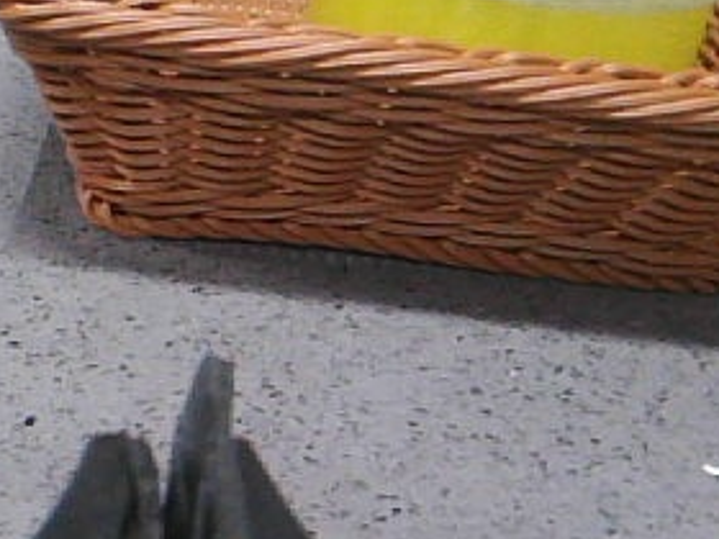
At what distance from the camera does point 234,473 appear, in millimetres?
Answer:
101 millimetres
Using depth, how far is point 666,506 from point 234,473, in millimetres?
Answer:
173 millimetres
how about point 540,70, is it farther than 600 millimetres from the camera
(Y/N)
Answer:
N
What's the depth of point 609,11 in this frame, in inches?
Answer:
12.9 inches
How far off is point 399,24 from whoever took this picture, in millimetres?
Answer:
329 millimetres
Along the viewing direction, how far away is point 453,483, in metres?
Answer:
0.249 metres
